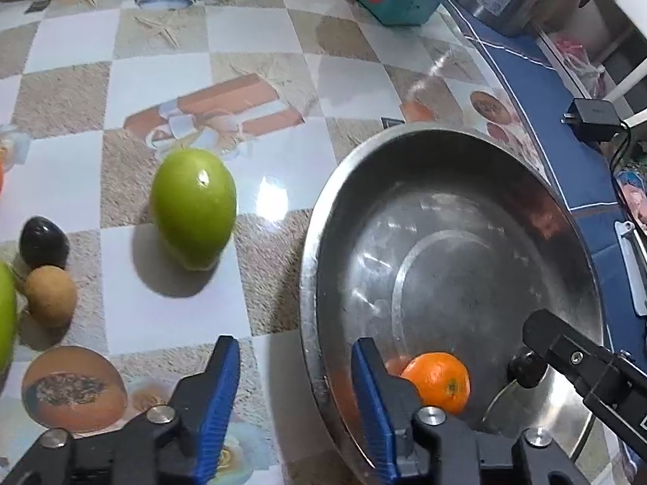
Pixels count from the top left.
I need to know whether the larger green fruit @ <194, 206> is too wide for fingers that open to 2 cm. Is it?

Yes.

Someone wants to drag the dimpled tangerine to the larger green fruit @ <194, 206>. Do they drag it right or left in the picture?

left

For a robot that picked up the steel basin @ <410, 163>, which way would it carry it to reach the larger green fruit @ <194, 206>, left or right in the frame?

left

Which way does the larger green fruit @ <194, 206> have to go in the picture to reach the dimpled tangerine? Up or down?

down

